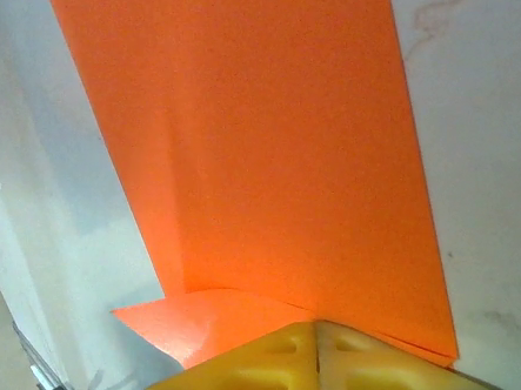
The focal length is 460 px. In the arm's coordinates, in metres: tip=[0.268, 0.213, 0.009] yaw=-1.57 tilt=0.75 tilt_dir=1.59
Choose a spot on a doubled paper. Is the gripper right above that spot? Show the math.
Doubled paper: at (258, 123)
Spot straight below the gripper: (322, 343)
Gap right in the picture ≈ -0.016 m
Gap up in the picture ≈ 0.044 m
Picture right, in the arm's axes = (cos(yaw), sin(yaw)) = (cos(-1.57), sin(-1.57)) = (0.001, -1.000)
Picture up, in the arm's axes = (-sin(yaw), cos(yaw)) = (1.000, 0.001)
Move = gap right · picture right + gap up · picture up = -0.016 · (0.001, -1.000) + 0.044 · (1.000, 0.001) = (0.044, 0.016) m
Goal = tip + move = (0.268, 0.213) + (0.044, 0.016) = (0.312, 0.229) m
Distance to move = √(0.044² + 0.016²) = 0.047 m
Lined up (within 0.02 m)? 0.047 ≥ 0.02, so no
